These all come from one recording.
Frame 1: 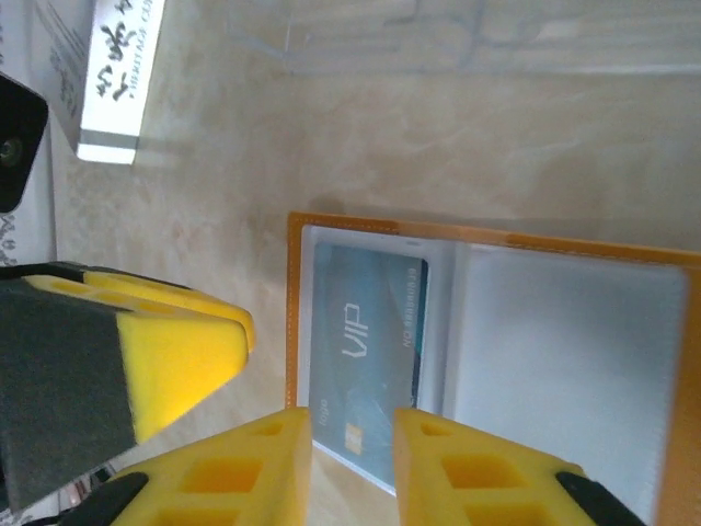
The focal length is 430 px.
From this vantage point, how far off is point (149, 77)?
310 millimetres

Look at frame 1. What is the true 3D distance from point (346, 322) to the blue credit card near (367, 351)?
14 millimetres

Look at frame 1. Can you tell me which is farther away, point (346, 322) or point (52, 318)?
point (346, 322)

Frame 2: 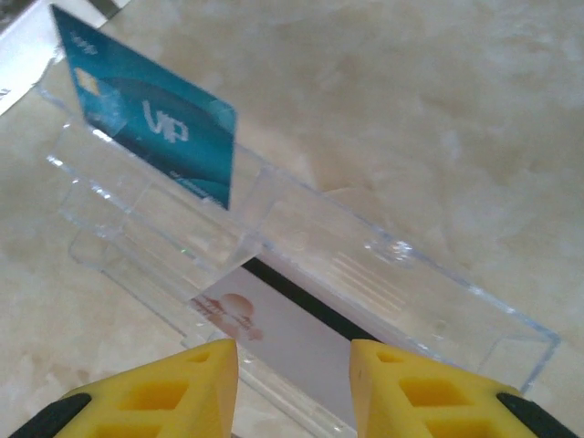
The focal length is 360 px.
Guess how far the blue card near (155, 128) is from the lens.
140 millimetres

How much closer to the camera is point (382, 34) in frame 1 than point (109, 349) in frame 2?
64 millimetres

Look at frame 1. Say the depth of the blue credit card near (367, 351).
162 millimetres

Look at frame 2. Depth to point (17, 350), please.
237 millimetres

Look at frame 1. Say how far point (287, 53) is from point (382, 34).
59 millimetres

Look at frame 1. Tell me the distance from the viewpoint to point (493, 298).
128 millimetres

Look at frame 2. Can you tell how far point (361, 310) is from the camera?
200 millimetres

